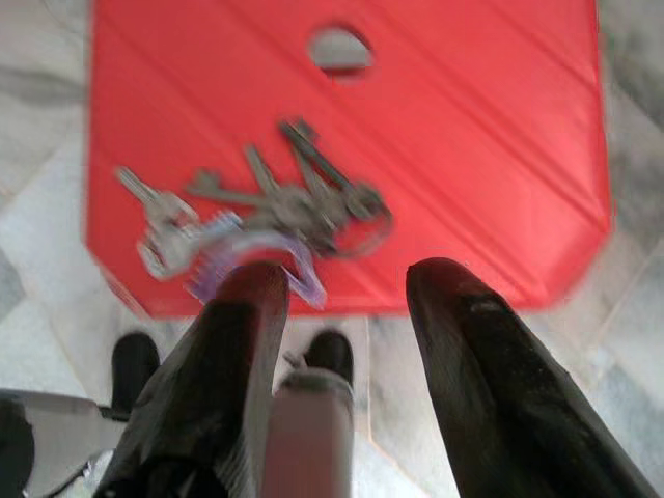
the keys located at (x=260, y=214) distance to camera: 0.198 m
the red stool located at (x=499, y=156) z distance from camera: 0.203 m
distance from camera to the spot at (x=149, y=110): 0.212 m
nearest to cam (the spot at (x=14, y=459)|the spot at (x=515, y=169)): The spot at (x=515, y=169)
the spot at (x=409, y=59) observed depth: 0.210 m
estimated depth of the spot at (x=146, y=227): 0.203 m
